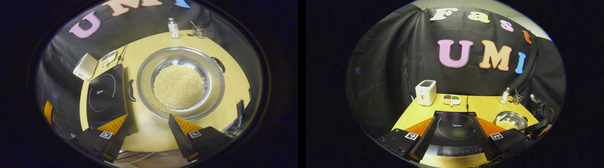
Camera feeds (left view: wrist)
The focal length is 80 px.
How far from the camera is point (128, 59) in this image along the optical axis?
41.4 cm

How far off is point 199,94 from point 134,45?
0.55 meters

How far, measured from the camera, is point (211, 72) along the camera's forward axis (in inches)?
7.74

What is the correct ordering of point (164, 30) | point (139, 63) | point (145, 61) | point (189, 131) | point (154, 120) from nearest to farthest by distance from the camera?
point (189, 131)
point (154, 120)
point (145, 61)
point (139, 63)
point (164, 30)

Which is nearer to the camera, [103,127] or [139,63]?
[103,127]

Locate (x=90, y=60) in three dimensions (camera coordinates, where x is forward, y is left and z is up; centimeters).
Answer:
(45.8, 50.5, 25.1)

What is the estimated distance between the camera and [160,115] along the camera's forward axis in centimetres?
17.2

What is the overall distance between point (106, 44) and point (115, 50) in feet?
0.35

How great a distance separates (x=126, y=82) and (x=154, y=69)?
14.6 centimetres

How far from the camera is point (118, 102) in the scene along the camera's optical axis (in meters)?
0.25

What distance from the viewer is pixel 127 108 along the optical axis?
0.904 ft

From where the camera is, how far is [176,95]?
240 mm

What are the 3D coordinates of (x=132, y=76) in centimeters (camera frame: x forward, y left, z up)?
(34.2, 7.8, 5.2)

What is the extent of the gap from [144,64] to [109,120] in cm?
27.3

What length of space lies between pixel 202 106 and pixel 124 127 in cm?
22.7

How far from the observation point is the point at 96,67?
511 mm

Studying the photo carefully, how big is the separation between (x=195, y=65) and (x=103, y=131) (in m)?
0.34

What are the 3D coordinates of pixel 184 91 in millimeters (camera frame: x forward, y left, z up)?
(238, -122, -22)

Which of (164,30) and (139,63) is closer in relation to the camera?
(139,63)

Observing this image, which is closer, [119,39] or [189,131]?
[189,131]

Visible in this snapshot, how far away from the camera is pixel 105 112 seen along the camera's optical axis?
0.24 metres

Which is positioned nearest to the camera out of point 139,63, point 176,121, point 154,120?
point 176,121

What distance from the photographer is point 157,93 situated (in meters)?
0.26
